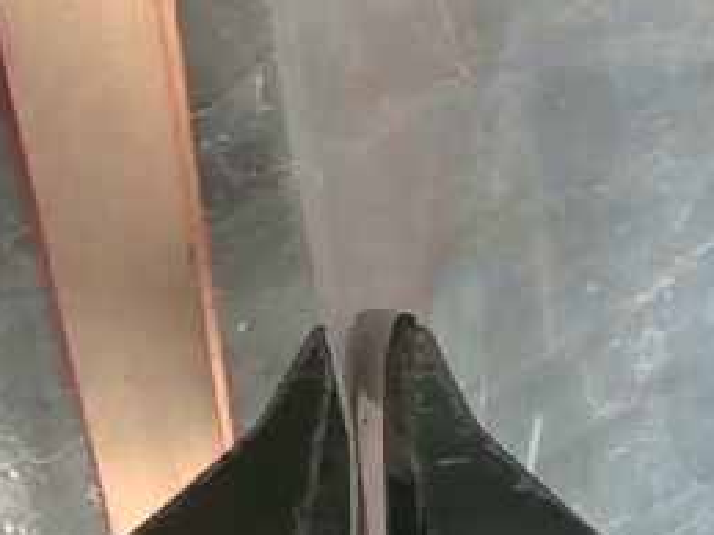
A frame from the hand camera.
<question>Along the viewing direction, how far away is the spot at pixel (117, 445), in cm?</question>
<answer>It's 15.8 centimeters away.</answer>
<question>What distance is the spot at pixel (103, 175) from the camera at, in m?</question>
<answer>0.135 meters, roughly.</answer>
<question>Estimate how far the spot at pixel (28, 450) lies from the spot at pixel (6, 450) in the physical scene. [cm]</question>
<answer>Around 0.3 centimeters.</answer>
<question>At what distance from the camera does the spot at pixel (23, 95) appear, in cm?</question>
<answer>It's roughly 12.7 centimeters from the lens.</answer>
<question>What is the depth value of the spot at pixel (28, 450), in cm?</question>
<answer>I'd estimate 16.5 centimeters.</answer>
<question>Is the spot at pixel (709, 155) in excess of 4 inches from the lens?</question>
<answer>Yes</answer>
